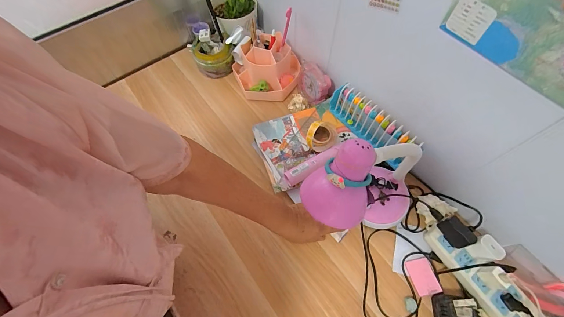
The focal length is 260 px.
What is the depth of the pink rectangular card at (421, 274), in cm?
51.9
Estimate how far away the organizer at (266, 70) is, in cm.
70.4
